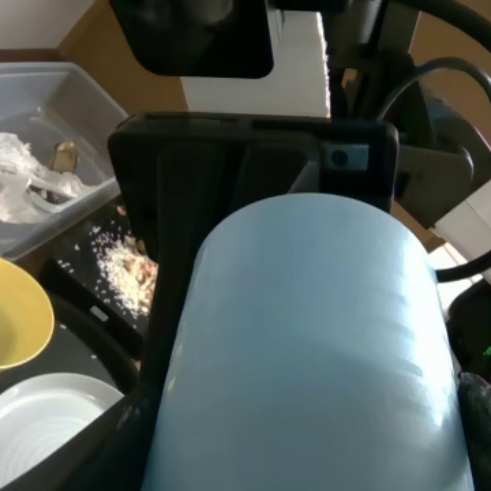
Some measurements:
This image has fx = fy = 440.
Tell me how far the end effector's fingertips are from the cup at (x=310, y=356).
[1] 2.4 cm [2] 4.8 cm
1
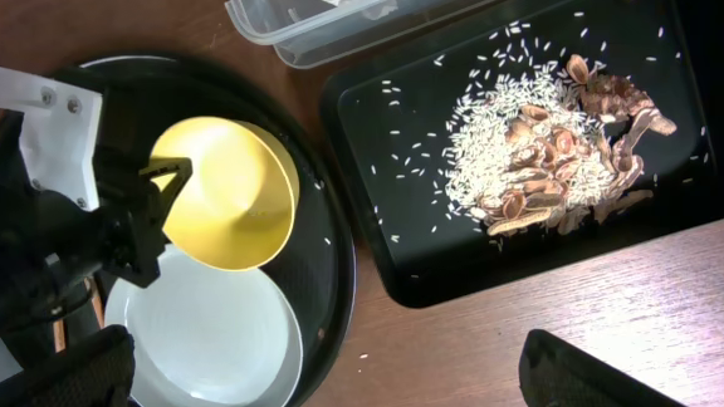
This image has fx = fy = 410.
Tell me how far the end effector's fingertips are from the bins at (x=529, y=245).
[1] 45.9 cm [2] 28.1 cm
2
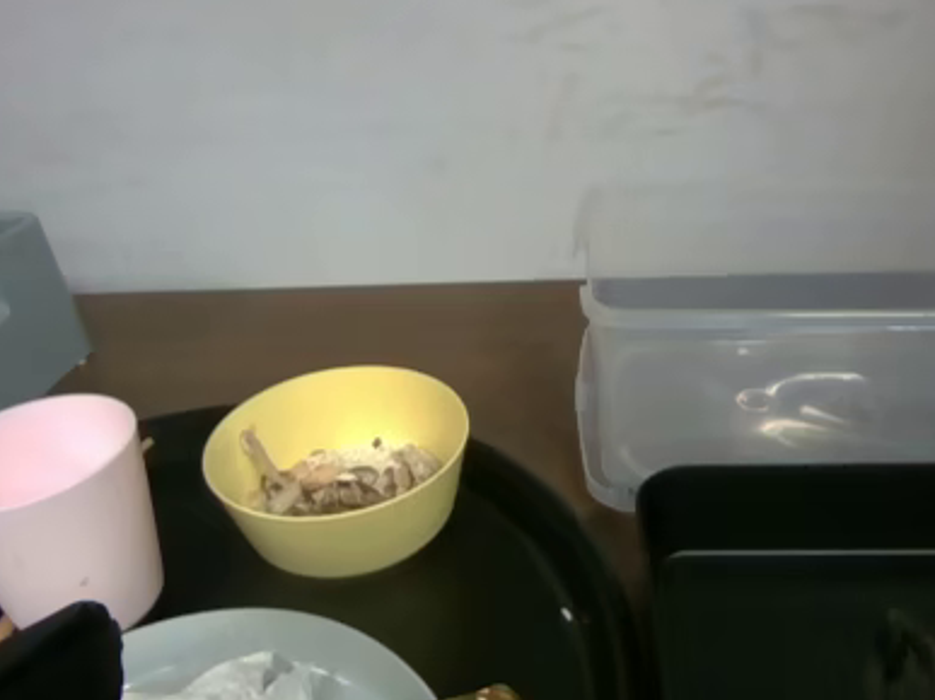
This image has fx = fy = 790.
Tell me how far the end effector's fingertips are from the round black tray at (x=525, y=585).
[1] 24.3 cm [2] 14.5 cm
1
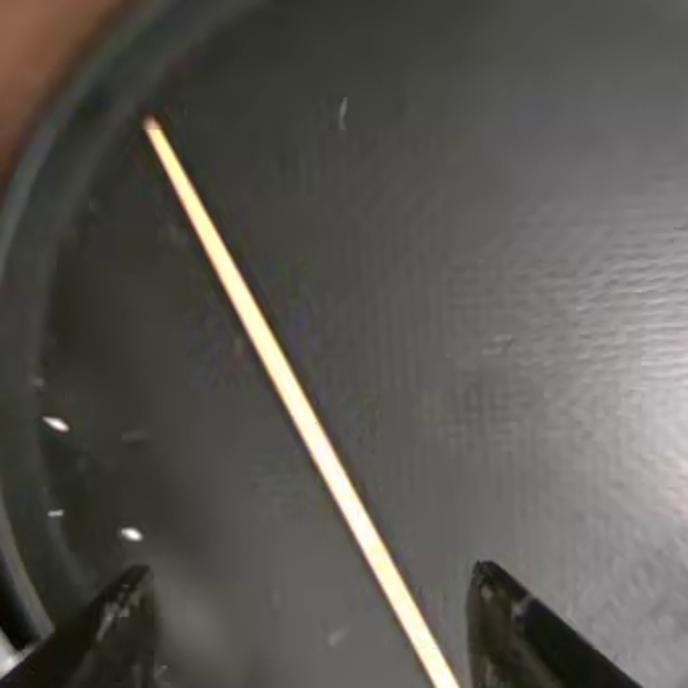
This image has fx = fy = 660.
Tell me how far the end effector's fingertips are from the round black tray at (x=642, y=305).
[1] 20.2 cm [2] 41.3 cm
1
